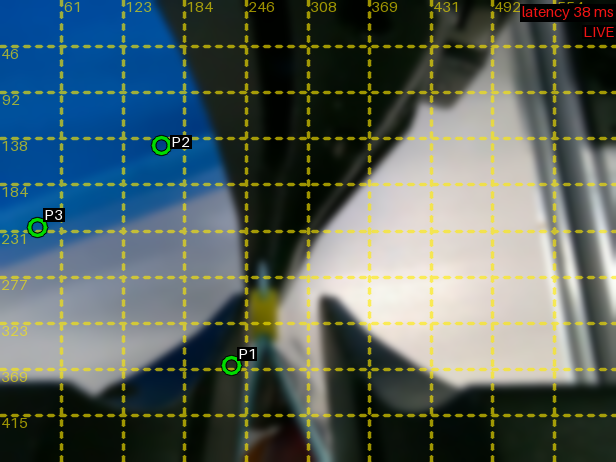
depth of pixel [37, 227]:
8 inches
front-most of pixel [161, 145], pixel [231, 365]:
pixel [231, 365]
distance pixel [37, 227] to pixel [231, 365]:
6 inches
